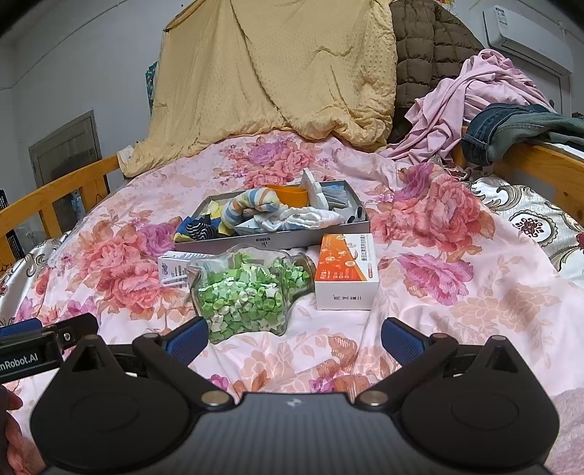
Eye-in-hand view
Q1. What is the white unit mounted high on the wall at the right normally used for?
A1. It is an air conditioner, used for cooling a room.

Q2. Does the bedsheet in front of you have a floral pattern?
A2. Yes, the bedsheet has a pink floral pattern.

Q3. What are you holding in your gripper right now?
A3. Nothing.

